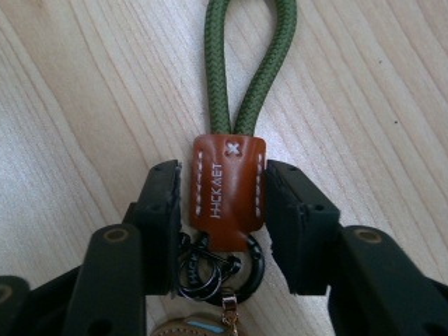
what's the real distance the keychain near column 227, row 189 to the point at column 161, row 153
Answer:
2.9 cm.
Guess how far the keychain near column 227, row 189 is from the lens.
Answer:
10.1 cm.
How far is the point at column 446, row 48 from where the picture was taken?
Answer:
12.6 cm.
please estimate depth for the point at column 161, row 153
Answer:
11.1 cm.
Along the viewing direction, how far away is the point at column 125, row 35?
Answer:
11.1 cm.
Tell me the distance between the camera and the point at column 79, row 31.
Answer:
10.9 cm.
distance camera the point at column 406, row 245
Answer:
12.0 cm.
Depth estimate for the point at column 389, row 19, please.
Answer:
12.4 cm.
